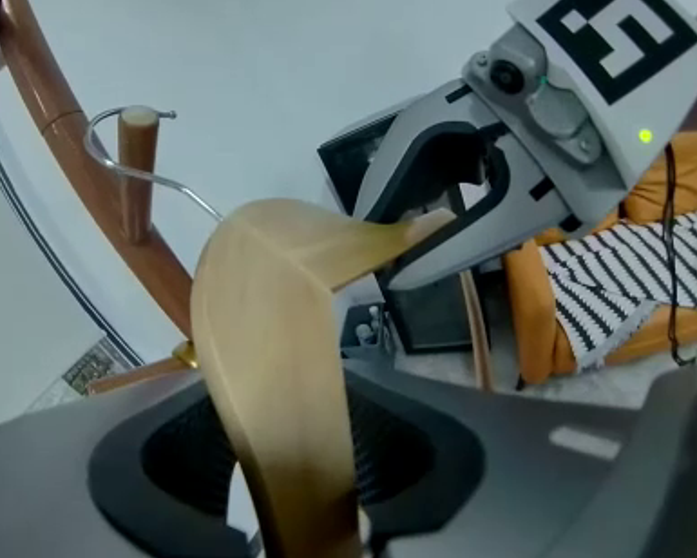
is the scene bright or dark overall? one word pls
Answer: Bright
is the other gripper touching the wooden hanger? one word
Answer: Yes
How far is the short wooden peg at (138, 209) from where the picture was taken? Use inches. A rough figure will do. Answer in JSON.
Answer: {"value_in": 4}
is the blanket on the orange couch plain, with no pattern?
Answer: No, it has black and white stripes.
